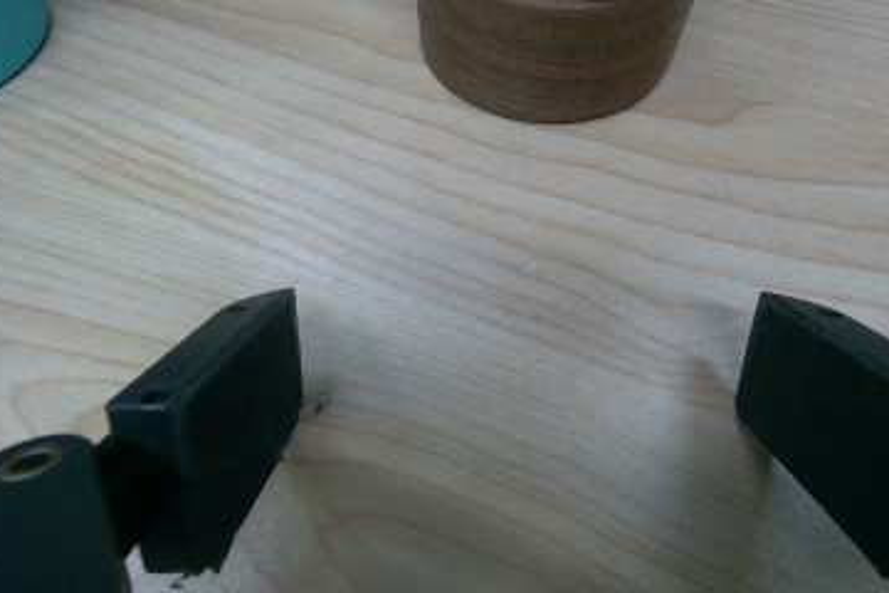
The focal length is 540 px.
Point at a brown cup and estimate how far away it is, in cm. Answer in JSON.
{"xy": [549, 60], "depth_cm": 11.7}
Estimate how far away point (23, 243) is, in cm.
11.9
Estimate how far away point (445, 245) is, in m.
0.117
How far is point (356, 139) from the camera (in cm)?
13.2
